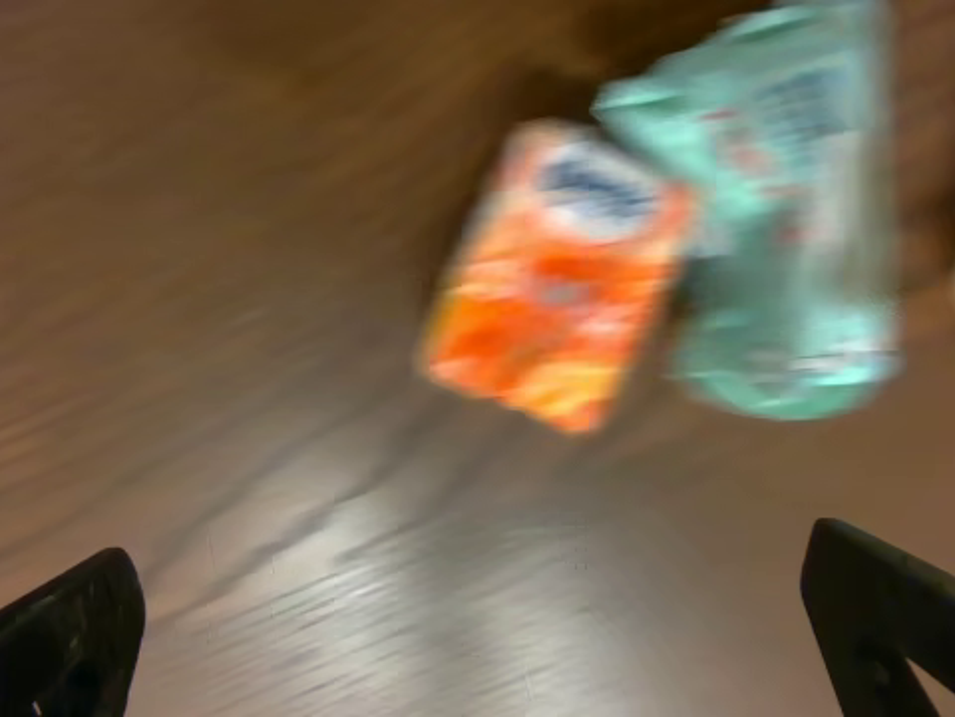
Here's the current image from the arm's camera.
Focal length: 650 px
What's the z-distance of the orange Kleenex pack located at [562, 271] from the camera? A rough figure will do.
18 centimeters
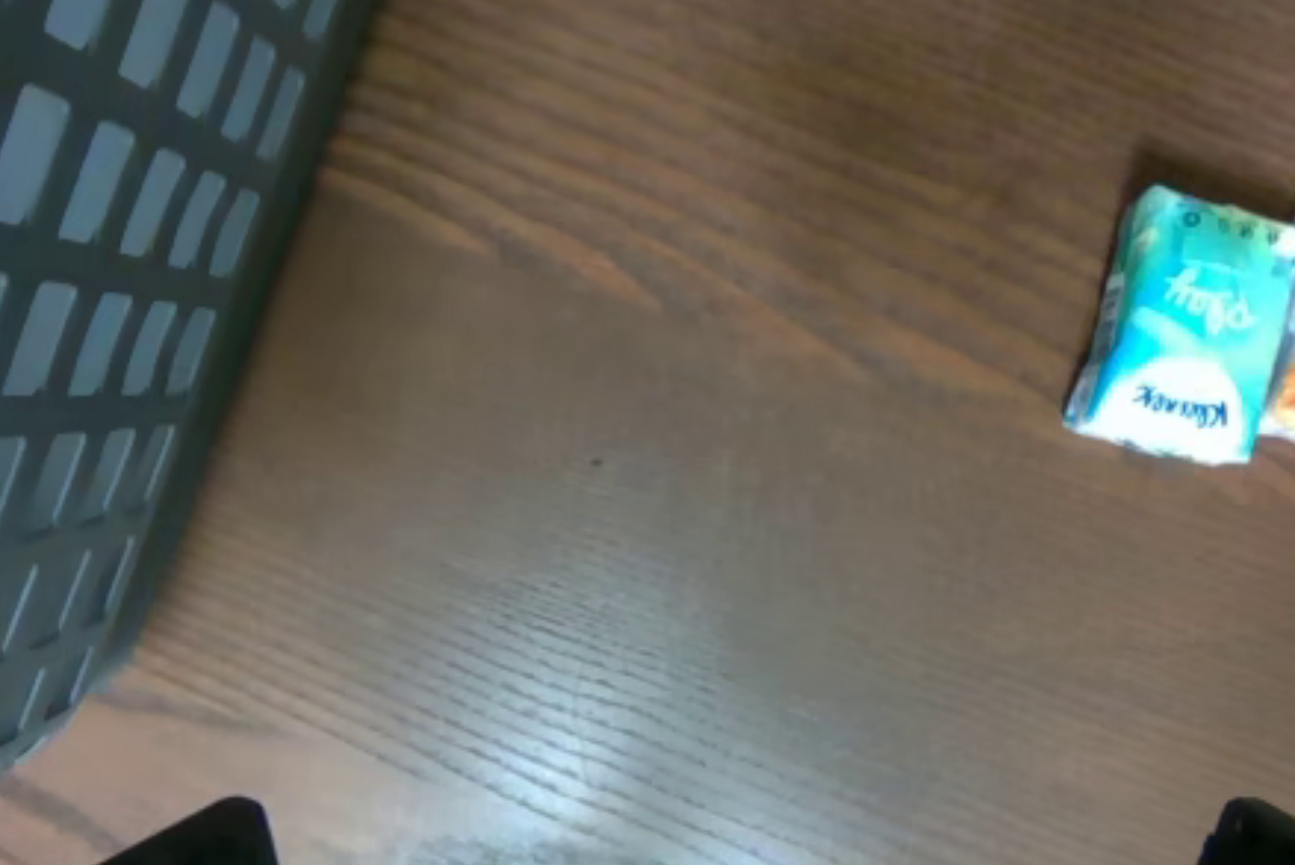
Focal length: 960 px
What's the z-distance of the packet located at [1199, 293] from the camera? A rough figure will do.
28 centimeters
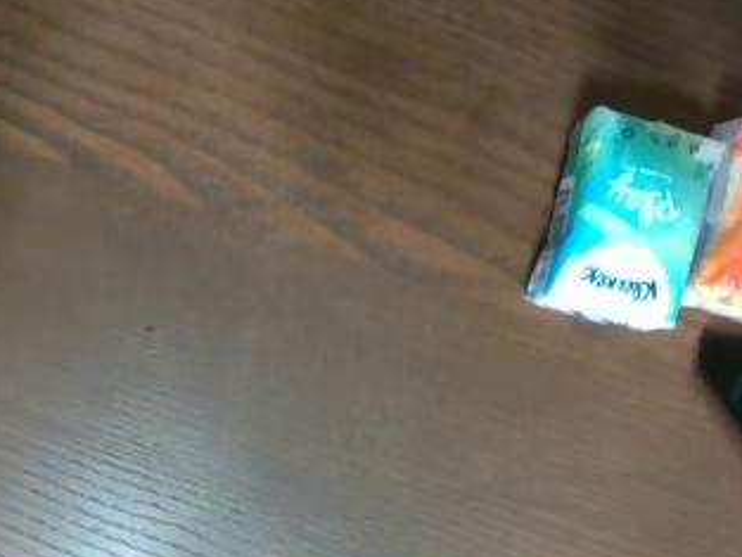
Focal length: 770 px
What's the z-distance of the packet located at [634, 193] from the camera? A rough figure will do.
28 centimeters
